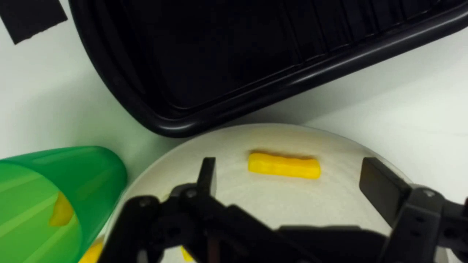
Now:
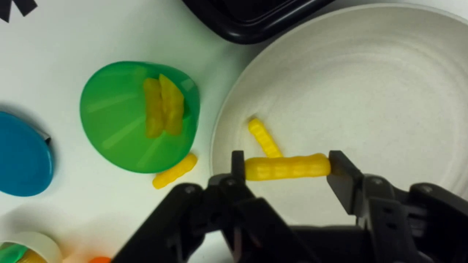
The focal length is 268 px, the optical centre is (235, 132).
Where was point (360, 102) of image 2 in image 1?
[296, 204]
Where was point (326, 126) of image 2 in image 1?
hidden
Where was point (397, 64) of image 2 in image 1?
[335, 171]
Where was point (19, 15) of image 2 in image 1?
out of view
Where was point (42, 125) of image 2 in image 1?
out of view
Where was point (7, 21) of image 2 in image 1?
out of view
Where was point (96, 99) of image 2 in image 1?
out of view
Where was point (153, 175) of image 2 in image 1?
hidden
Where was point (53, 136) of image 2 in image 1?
out of view
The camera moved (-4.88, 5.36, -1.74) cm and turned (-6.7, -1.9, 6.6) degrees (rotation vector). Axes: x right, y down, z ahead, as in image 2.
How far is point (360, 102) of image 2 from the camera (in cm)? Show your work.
In image 1: (296, 204)
Lens distortion: small
With the camera's turn undone = (296, 204) rotated by (6.7, 1.9, -6.6) degrees = (310, 164)
Parallax in y = 164 - 102 = 62 px
Pixels from centre = 164 - 132 = 32 px
Depth = (focal length * move down - pixels from centre * move ahead) / parallax = (268 * 5.36 - 32 * (-1.74)) / 62 = (1436.48 - (-55.68)) / 62 = 1492.16 / 62 = 24.1 cm
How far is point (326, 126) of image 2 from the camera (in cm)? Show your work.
In image 1: hidden, so can't triangulate
Depth ≈ 24.7 cm
